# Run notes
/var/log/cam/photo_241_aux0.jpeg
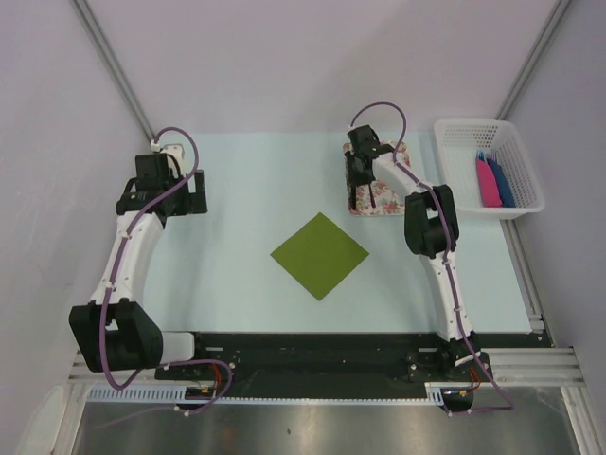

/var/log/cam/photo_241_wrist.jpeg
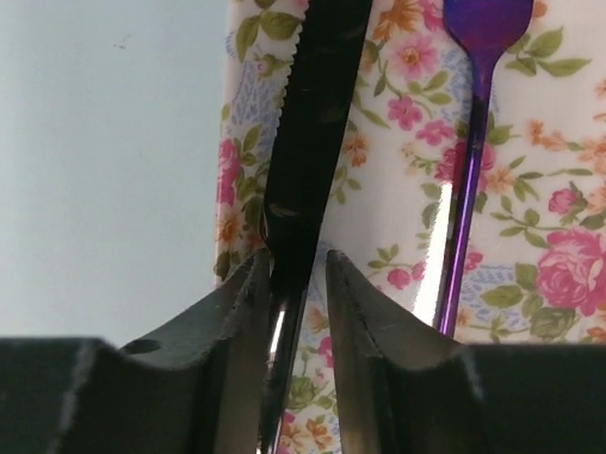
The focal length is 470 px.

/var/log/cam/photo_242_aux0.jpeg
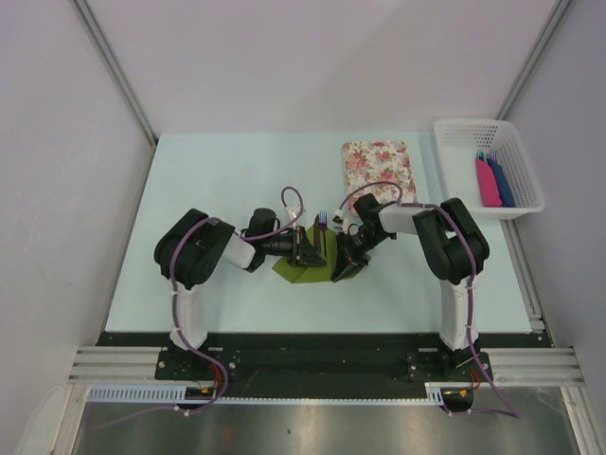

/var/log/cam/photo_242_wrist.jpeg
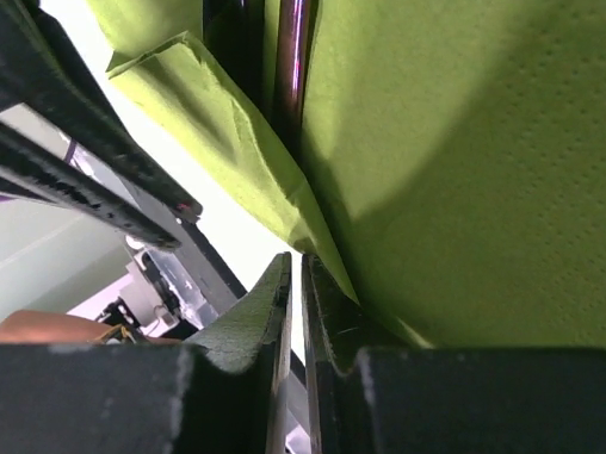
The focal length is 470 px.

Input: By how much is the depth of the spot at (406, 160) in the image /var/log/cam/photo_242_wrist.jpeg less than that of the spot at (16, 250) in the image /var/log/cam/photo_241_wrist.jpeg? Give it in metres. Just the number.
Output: 0.079
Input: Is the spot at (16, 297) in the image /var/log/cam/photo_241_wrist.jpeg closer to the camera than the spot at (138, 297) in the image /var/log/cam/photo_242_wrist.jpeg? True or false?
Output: true
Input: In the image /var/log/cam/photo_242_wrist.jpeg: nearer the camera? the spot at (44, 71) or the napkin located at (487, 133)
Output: napkin located at (487, 133)
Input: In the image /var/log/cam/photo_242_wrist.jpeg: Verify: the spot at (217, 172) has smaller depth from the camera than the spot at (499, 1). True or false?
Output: false
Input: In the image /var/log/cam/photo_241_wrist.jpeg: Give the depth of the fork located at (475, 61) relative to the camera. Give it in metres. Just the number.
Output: 0.127
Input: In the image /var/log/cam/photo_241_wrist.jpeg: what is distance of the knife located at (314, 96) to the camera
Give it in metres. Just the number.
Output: 0.133
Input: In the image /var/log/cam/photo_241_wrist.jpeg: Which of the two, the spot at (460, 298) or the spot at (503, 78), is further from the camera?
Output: spot at (460, 298)
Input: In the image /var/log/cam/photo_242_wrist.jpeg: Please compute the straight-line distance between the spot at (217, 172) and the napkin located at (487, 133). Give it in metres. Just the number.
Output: 0.104
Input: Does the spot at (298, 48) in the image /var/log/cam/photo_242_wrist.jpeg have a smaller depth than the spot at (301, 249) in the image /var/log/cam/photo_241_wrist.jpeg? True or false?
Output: true
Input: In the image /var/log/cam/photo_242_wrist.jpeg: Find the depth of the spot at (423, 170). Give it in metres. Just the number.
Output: 0.078
